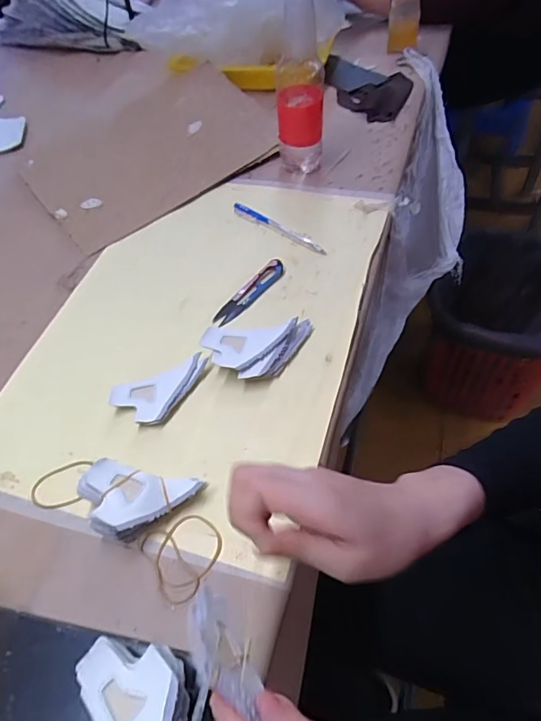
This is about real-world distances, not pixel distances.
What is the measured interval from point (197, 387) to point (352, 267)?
0.699 feet

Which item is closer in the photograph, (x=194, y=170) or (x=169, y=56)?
(x=194, y=170)

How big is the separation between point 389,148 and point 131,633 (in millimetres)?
614

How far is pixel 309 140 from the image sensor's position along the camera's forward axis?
579 mm

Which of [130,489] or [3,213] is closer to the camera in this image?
[130,489]

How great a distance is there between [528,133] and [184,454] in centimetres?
163.3

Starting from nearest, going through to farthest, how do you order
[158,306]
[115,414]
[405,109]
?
1. [115,414]
2. [158,306]
3. [405,109]

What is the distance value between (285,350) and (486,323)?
2.843 feet

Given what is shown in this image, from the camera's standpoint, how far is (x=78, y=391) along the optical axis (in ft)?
1.487

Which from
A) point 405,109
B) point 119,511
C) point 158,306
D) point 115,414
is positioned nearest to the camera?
point 119,511

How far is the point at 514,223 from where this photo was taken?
147.3 cm

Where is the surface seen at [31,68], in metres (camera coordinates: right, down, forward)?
(-0.420, -0.513, 0.855)

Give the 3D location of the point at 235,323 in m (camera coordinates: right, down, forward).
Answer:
(-0.035, -0.037, 0.486)

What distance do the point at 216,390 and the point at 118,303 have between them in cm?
14.6

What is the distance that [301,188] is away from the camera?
0.606 metres

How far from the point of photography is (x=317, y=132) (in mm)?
575

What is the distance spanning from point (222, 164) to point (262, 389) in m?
0.338

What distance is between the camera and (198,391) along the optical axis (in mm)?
445

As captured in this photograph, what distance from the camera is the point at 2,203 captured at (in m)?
0.638

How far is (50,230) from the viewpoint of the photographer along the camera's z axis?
0.593 m

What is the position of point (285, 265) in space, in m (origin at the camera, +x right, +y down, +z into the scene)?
(0.017, -0.103, 0.528)

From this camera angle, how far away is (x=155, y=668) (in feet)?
0.920

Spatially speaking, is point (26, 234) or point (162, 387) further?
point (26, 234)
